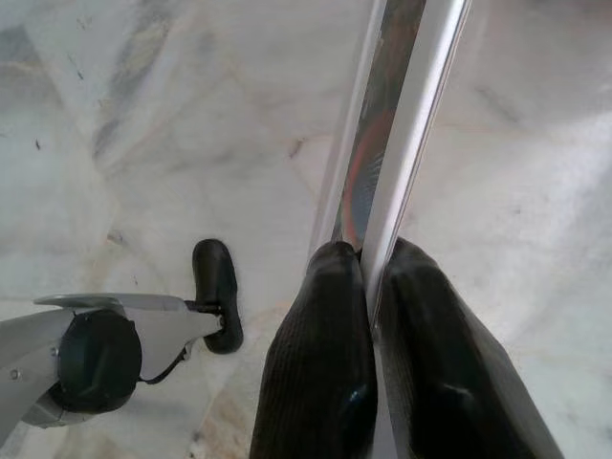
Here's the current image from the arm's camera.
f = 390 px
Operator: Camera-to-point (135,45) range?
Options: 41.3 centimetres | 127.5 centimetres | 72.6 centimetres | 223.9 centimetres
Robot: 72.6 centimetres
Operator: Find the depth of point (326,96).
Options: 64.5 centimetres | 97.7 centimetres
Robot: 64.5 centimetres
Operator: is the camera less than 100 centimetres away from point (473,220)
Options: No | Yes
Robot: Yes
